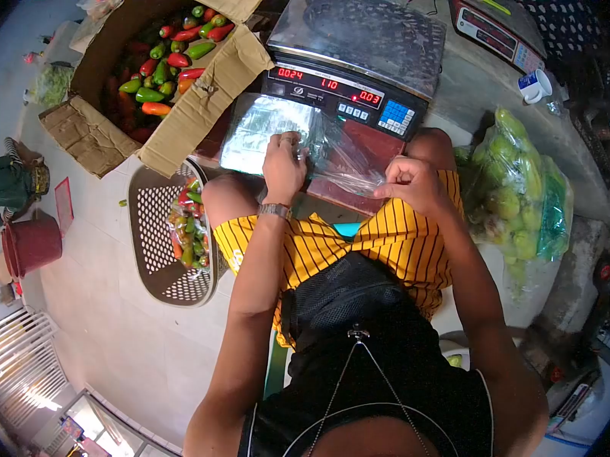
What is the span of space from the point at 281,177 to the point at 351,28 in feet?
1.108

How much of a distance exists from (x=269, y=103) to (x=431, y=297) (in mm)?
539

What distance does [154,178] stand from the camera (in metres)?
0.677

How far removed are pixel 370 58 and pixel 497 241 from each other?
591 millimetres

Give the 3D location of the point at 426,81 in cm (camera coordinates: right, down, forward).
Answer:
(23.1, -27.7, 33.7)

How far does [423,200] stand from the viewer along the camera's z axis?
32.5cm

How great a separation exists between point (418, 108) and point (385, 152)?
127mm

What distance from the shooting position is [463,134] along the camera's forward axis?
813 mm

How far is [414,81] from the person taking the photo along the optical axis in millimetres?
340

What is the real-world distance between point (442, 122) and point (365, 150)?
63.0 cm

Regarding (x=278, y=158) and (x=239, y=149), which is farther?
(x=239, y=149)

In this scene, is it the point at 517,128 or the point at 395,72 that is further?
the point at 517,128

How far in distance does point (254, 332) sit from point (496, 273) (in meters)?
1.195

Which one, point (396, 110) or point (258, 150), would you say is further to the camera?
point (258, 150)

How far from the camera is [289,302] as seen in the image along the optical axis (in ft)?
1.436

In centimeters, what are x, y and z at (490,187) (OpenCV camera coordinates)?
(51.0, -11.1, 49.4)

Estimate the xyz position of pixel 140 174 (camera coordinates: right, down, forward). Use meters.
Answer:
(-0.513, -0.168, 0.593)

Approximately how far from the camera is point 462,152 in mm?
662

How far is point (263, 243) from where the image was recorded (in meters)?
0.402

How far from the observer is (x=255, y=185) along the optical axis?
544mm

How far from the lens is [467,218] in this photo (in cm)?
54.8
